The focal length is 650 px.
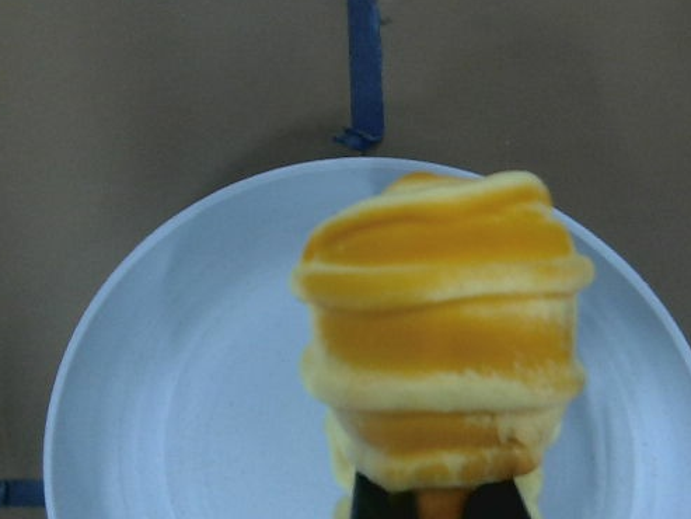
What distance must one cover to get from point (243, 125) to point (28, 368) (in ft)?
0.372

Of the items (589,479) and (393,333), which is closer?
(393,333)

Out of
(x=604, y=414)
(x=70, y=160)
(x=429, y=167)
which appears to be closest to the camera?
(x=429, y=167)

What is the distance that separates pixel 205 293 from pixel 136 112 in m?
0.062

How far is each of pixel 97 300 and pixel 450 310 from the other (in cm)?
11.1

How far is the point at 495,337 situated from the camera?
0.456ft

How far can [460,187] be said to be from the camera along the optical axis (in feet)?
0.483

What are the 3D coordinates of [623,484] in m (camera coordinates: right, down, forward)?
(0.087, 0.070, 0.198)

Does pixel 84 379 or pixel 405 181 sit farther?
pixel 84 379

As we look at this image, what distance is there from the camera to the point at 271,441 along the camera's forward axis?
21.7 cm

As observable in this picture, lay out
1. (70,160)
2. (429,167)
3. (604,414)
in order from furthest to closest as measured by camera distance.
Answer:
1. (70,160)
2. (604,414)
3. (429,167)

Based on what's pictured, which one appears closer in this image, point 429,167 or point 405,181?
point 405,181

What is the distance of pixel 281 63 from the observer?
205mm

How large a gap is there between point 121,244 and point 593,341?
154 mm

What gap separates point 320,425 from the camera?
0.701 feet

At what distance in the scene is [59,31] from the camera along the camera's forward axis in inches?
8.48

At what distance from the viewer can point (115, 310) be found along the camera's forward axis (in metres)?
0.199

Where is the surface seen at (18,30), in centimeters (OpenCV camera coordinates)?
(-10.5, -7.4, 21.8)

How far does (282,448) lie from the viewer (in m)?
0.216

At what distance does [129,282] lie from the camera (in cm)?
19.5

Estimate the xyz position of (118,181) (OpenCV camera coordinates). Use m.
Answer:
(-0.074, -0.025, 0.218)

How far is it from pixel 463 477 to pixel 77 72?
17.3cm

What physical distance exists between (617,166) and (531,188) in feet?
0.189
